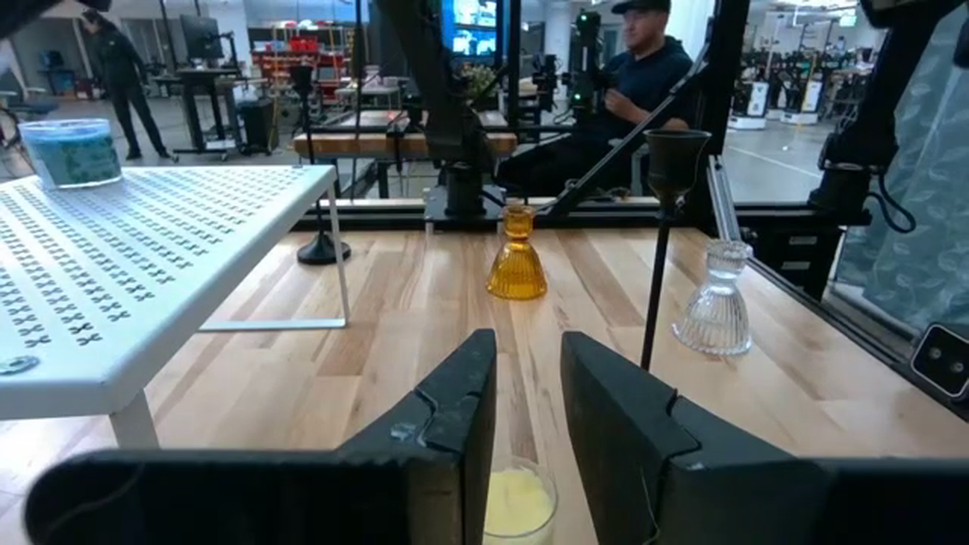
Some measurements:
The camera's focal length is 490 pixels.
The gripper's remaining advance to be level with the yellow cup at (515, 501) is 9.4 centimetres.
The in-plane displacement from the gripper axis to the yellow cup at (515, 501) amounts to 0.3 centimetres right and 13.3 centimetres down.
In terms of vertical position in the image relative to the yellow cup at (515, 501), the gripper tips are further up.
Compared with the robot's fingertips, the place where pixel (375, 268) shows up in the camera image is higher.
